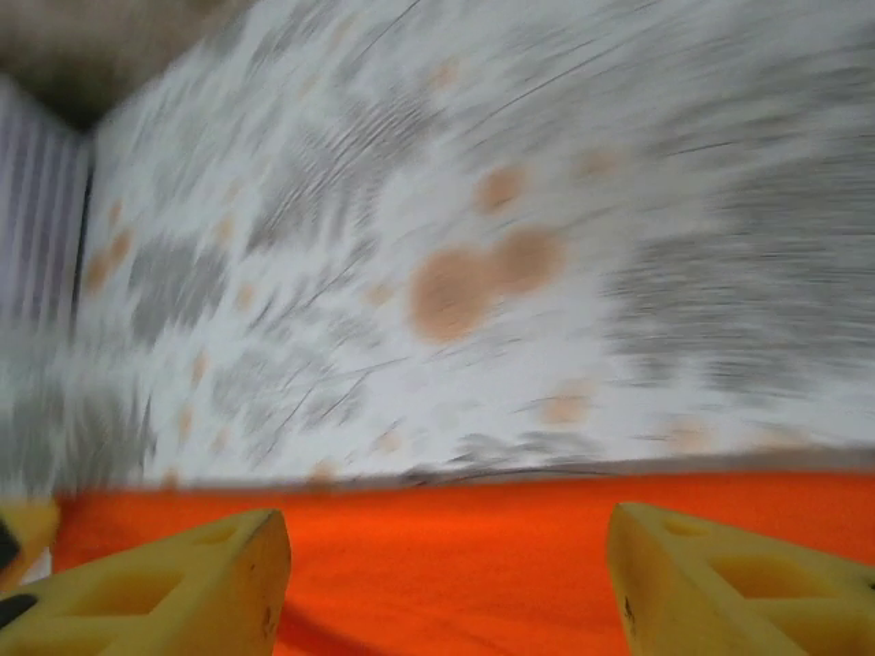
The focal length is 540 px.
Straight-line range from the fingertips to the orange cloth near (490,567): 14 cm.
